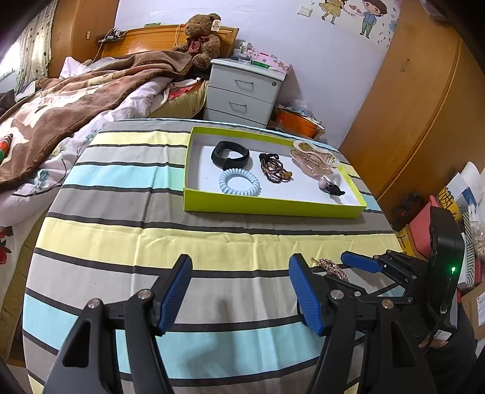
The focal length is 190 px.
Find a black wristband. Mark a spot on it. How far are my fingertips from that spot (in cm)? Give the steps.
Where the fingertips would meet: pixel (239, 257), depth ≈ 13.1 cm
Black wristband: pixel (228, 163), depth ≈ 25.4 cm
Ahead = object depth - fingertip depth = 25.4 - 13.1 = 12.3 cm
Right of the fingertips ≈ -1.6 cm
Down from the fingertips ≈ -9.8 cm
Distance = √(ahead² + right² + down²) = √(12.3² + (-1.6)² + (-9.8)²) = 15.8 cm
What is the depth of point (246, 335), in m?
0.136
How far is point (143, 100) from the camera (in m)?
0.514
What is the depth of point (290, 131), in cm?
115.0
